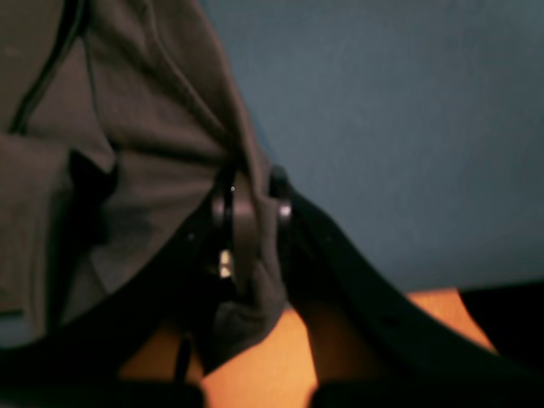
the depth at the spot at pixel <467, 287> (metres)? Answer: 0.140m
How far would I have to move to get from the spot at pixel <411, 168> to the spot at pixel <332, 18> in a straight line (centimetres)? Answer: 6.9cm
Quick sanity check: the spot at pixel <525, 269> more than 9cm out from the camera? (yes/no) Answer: Yes
